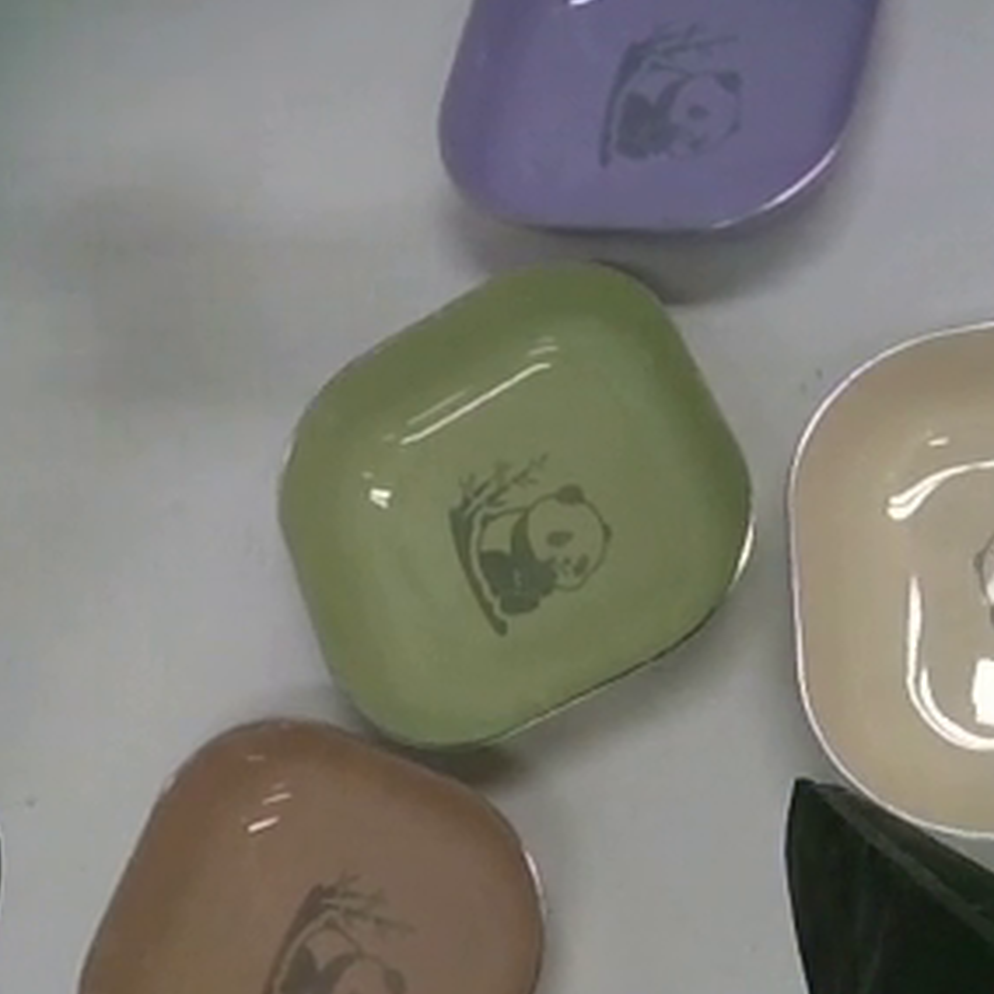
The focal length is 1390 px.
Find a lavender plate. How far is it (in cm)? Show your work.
Pixel: (659, 57)
Edges: (463, 38), (869, 38)
Size in pixels = 869 - 463 = 406 px
Real size: about 13.7 cm
Distance from the camera = focal length * real size / size in pixels = 1390 * 13.7 / 406 = 46.9 cm
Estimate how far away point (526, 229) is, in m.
0.49
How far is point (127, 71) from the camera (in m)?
0.59
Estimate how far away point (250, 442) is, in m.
0.52
